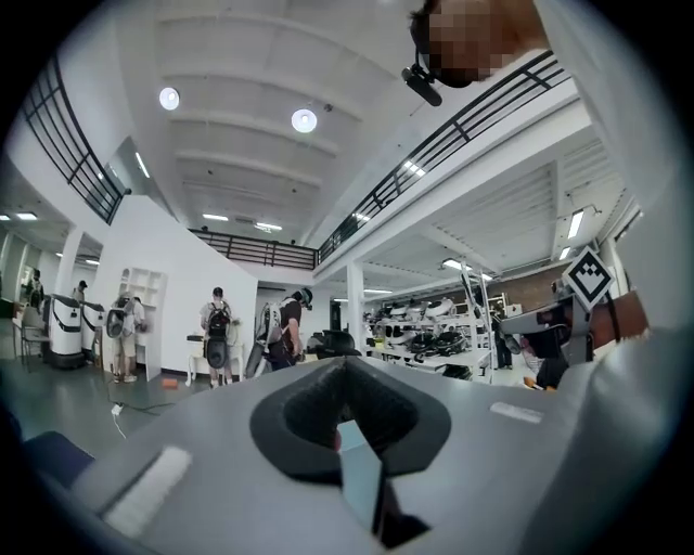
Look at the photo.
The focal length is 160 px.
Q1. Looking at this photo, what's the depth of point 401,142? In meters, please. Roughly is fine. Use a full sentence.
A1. The range from the camera to point 401,142 is 3.6 meters.

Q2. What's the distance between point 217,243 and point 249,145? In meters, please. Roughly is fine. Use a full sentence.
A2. The vector from point 217,243 to point 249,145 has a length of 3.2 meters.

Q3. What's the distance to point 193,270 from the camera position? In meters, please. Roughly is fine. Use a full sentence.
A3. The distance between the camera and point 193,270 comes out to 2.5 meters.

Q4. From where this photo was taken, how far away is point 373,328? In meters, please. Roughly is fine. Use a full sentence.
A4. The range from the camera to point 373,328 is 3.3 meters.

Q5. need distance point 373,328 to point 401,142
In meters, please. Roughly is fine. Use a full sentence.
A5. The vector from point 373,328 to point 401,142 has a length of 4.9 meters.

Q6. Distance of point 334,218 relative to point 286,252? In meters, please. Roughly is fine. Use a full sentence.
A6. The segment joining point 286,252 and point 334,218 has a length of 2.5 meters.

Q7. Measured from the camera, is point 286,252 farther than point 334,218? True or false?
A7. false

